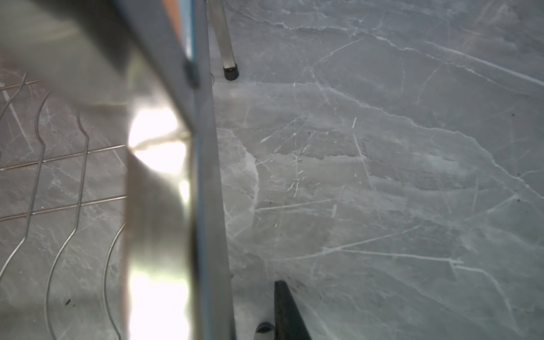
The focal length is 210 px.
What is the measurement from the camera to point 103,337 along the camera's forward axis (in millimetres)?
148

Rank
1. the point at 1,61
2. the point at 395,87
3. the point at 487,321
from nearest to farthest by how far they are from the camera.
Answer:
the point at 487,321
the point at 395,87
the point at 1,61

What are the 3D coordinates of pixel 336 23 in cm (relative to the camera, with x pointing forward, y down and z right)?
(26.1, -16.1, 7.5)

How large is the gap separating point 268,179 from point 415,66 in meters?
0.191

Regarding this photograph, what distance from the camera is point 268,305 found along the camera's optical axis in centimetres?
15.8

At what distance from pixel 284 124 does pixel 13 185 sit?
0.897 feet

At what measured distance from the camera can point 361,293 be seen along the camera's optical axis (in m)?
0.162

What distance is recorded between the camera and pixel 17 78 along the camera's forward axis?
23.7 centimetres

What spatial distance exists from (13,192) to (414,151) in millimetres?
378

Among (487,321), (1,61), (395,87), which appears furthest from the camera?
(1,61)

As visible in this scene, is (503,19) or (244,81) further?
(503,19)

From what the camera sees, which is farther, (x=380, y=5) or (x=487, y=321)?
(x=380, y=5)

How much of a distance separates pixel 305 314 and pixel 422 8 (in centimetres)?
33.0

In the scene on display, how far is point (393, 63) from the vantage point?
0.239 m

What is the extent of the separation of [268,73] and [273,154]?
9.2cm

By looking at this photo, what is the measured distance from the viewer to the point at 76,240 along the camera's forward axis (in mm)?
172

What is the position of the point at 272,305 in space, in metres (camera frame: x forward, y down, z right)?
(0.158, 0.093, 0.000)

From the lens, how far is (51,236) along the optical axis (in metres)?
0.172

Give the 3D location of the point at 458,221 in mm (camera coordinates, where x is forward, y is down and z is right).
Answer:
(181, 37, 144)

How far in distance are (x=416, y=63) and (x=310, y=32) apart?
4.57 inches

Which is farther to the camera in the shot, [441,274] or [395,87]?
[395,87]

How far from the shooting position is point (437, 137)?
207 mm

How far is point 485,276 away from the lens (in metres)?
0.168
